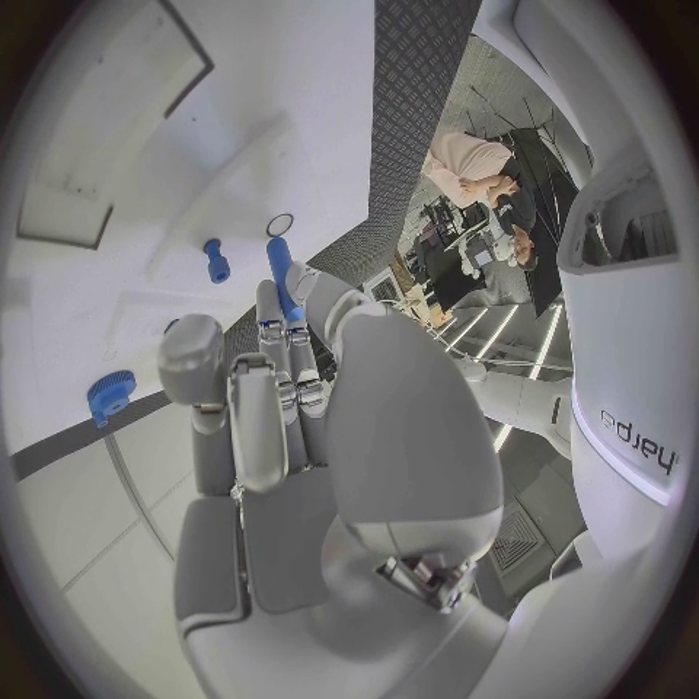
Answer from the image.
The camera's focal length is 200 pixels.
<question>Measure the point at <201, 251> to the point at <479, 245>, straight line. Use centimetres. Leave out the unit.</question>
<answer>263.4</answer>
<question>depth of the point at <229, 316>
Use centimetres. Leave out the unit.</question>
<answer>21.8</answer>
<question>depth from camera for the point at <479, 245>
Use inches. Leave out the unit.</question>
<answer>73.7</answer>
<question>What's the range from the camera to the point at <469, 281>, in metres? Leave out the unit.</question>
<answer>2.416</answer>
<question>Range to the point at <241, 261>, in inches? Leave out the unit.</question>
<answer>5.5</answer>
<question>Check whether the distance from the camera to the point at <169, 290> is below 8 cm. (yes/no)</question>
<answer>No.</answer>
